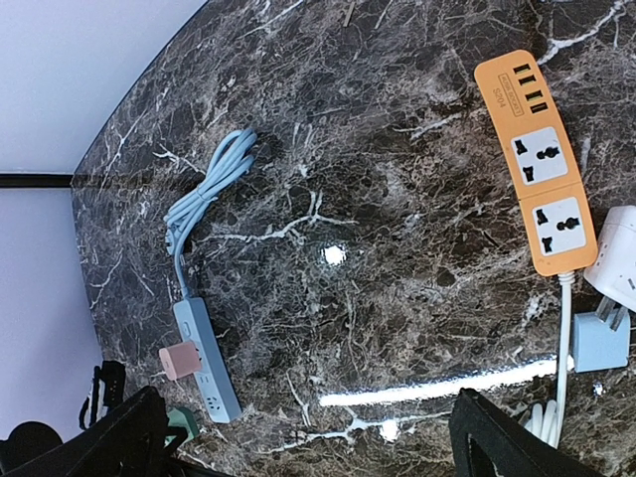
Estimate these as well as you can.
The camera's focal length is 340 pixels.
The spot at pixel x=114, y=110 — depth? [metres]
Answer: 0.625 m
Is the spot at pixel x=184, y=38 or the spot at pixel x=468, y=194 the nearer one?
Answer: the spot at pixel x=468, y=194
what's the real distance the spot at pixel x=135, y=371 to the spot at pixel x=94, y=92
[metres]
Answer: 0.567 m
